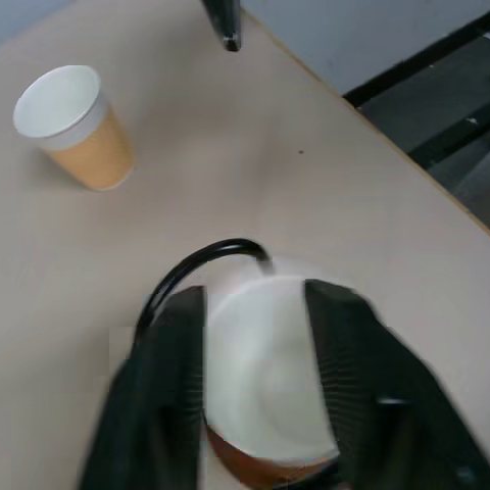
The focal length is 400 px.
The width of the paper cup @ 62,125 is 57 millimeters.
Measured along its longest side, the paper cup @ 62,125 is about 92 millimeters.
The camera sees the paper cup @ 62,125 at a depth of 286 millimeters.
